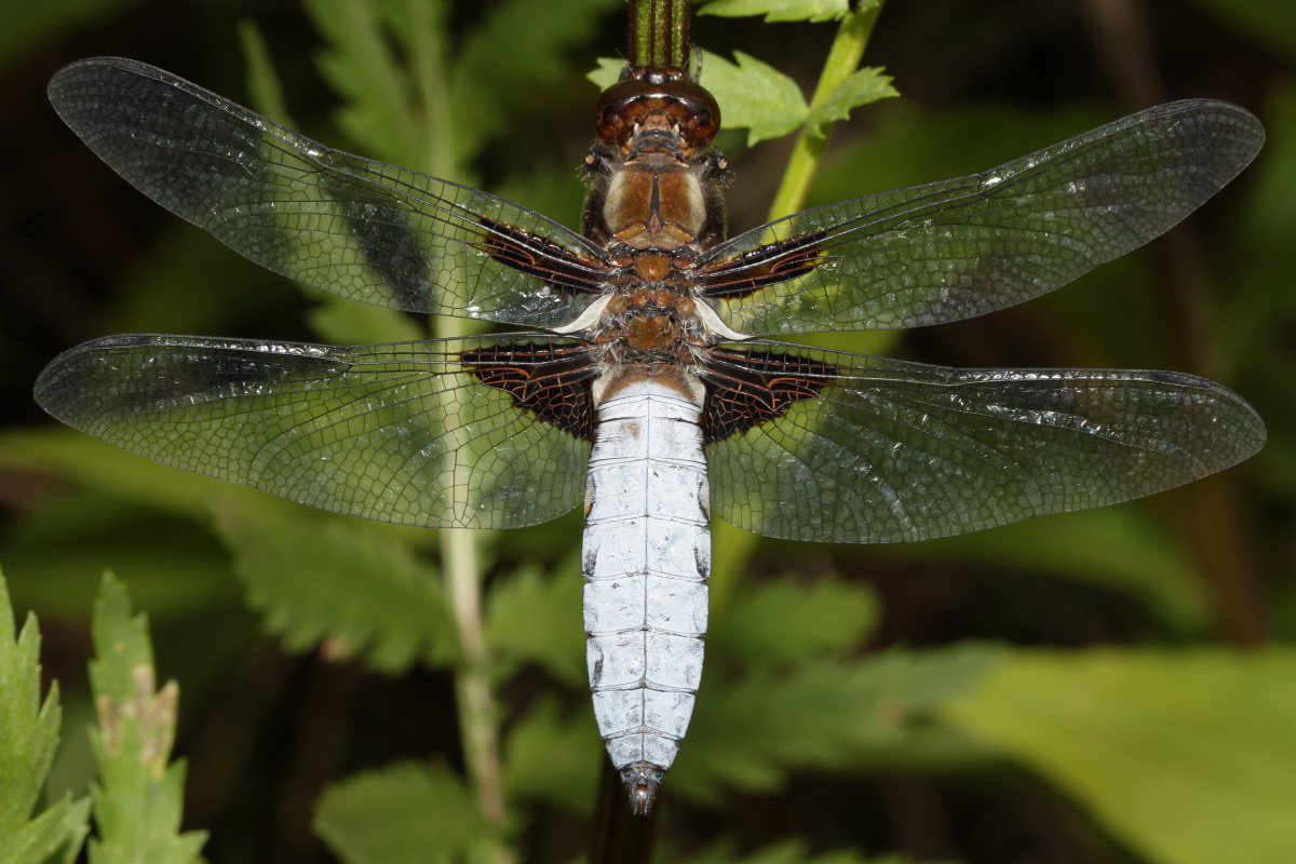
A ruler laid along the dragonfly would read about 7.1 cm.
